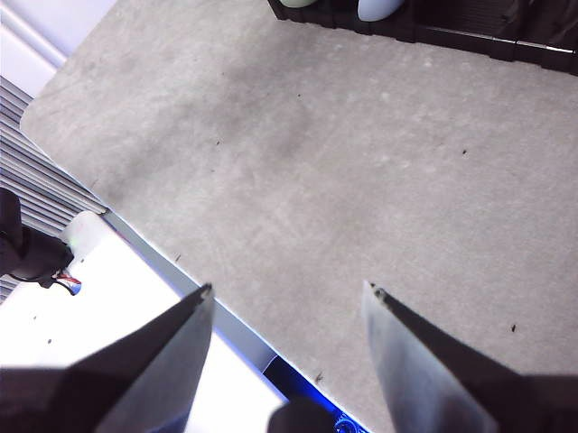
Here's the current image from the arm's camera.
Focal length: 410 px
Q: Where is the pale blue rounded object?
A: It is in the black tray-like container.
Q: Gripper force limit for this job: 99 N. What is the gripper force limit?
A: The gripper force limit is 99 N.
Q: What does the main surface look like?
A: A mottled grey-beige tabletop
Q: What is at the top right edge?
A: It is a black tray or crate, only partly in view.
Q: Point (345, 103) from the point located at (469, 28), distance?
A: 0.146 metres
